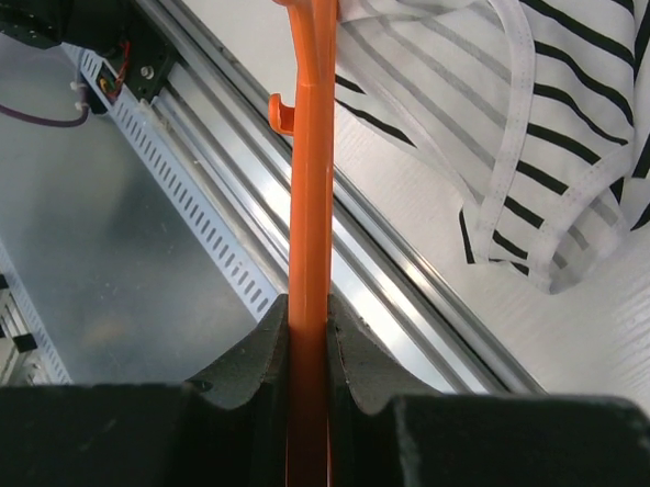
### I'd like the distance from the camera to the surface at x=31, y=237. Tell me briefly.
Approximately 630 millimetres.

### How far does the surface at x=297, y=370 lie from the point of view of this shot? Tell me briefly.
106 millimetres or so.

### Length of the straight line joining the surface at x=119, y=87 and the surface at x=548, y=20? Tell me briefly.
I get 428 millimetres.

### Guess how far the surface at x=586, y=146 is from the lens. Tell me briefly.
About 198 millimetres from the camera.

